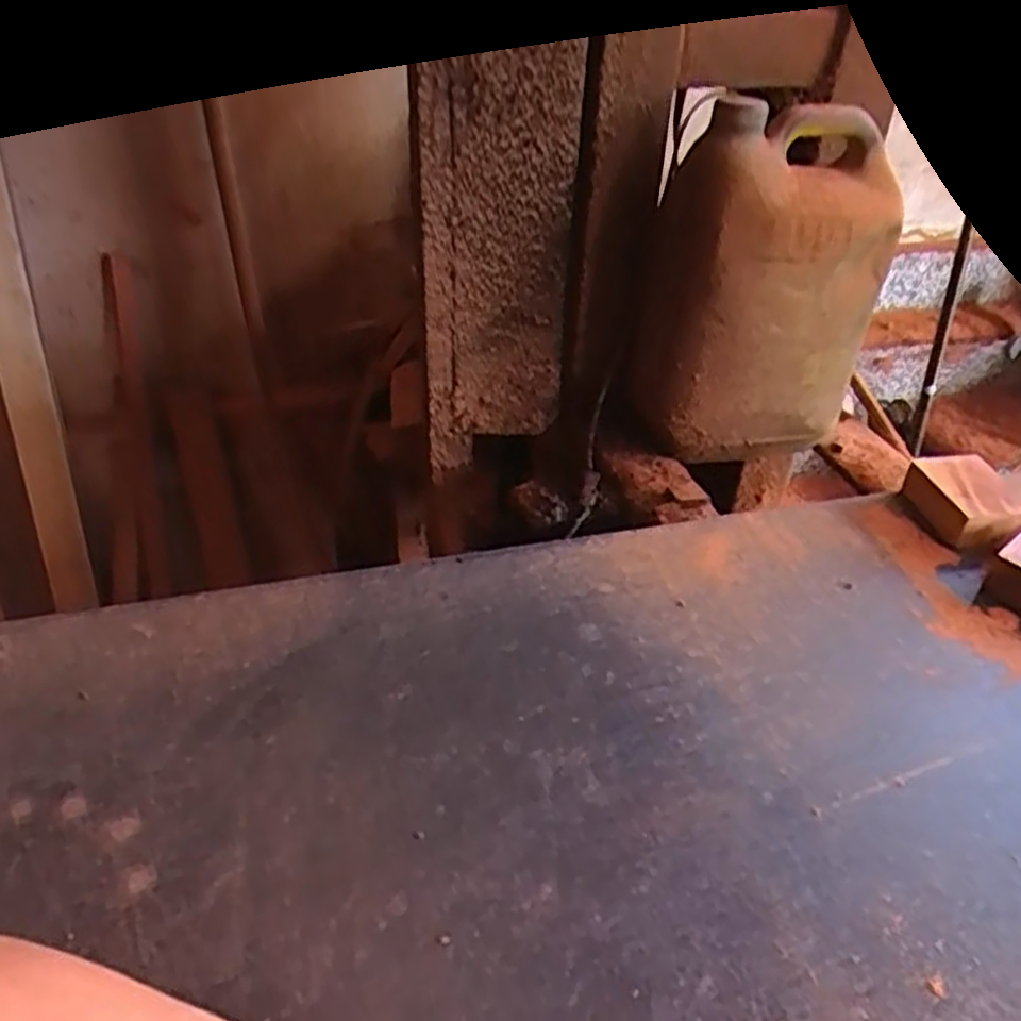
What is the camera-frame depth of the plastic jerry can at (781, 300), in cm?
69.0
